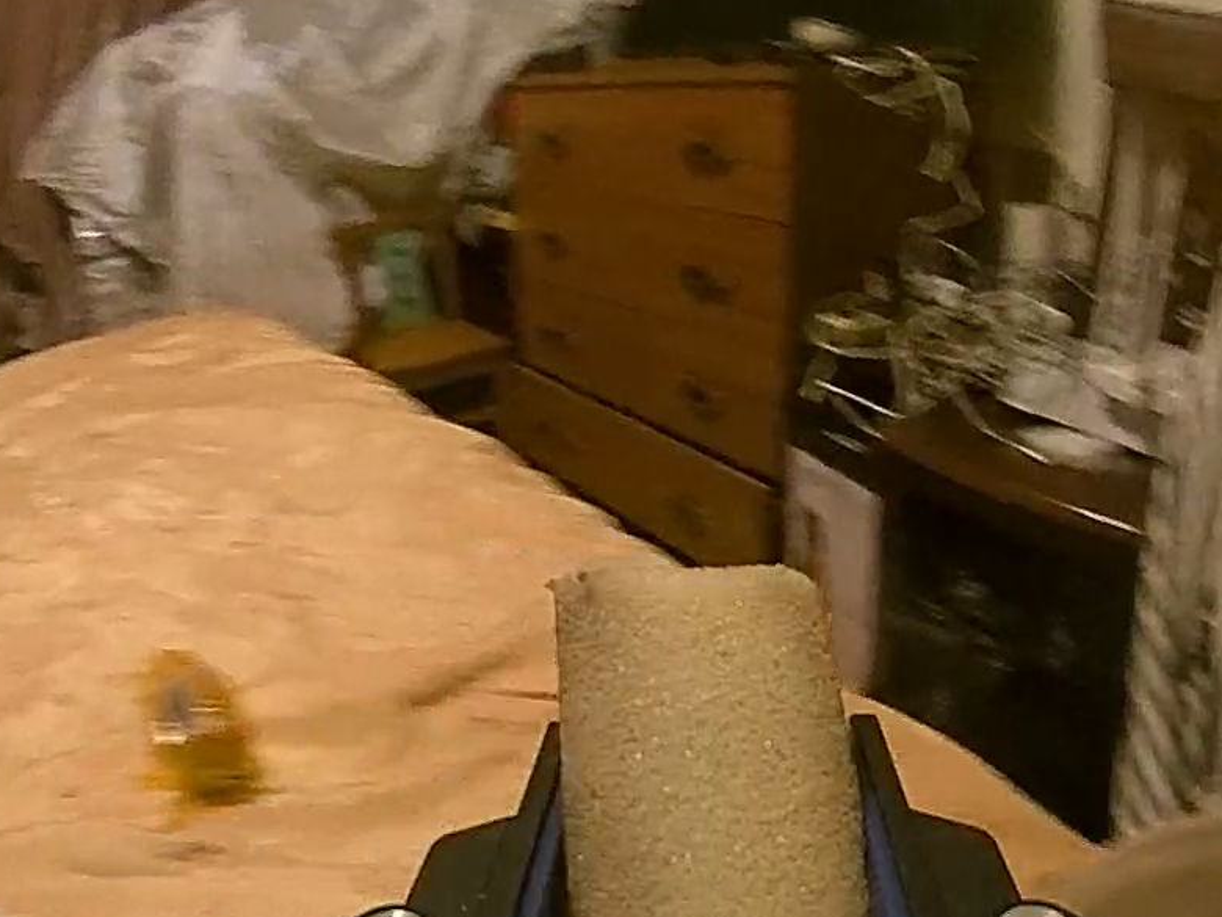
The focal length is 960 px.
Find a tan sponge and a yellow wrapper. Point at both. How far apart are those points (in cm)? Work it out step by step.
Tan sponge: pixel (704, 789), depth ≈ 9.5 cm
Yellow wrapper: pixel (191, 726), depth ≈ 39.5 cm
Gap across the image ≈ 25.4 cm
Depth gap = 39.5 − 9.5 = 30.0 cm
Total distance = √(gap across the image² + depth gap²) = √(25.4² + 30.0²) = 39.3 cm
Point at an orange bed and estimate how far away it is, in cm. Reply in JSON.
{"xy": [82, 585], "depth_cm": 58.5}
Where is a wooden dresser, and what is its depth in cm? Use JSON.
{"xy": [661, 271], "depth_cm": 148.0}
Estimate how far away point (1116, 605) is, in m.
0.857
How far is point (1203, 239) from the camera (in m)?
1.079
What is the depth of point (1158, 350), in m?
1.024
